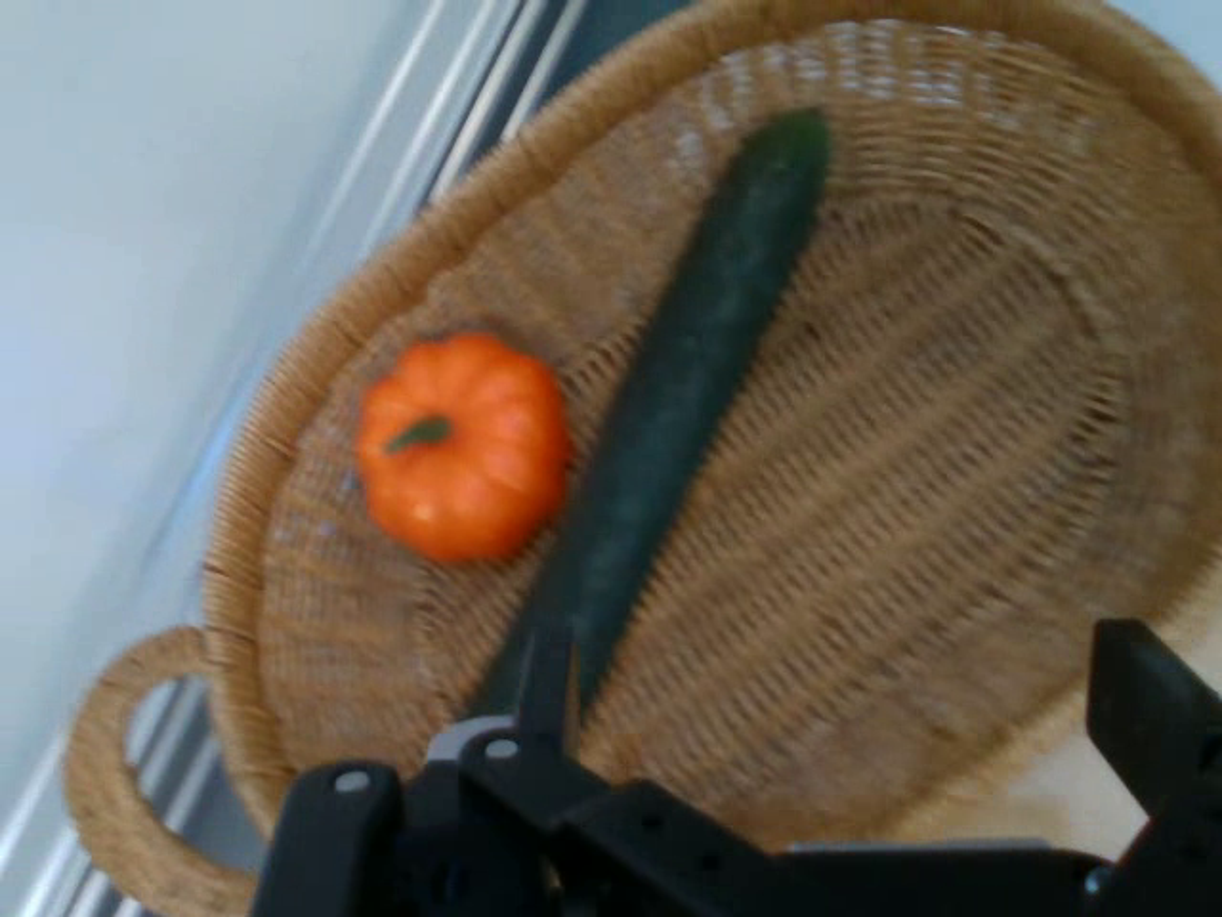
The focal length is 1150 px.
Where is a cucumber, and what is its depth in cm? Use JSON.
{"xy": [749, 239], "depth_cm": 39.5}
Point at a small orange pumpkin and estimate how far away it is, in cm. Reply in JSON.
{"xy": [464, 438], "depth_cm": 40.0}
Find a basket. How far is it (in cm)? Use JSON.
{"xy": [965, 463], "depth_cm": 38.5}
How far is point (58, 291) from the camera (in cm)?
51.1
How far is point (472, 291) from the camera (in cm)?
43.8
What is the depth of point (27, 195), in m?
0.494
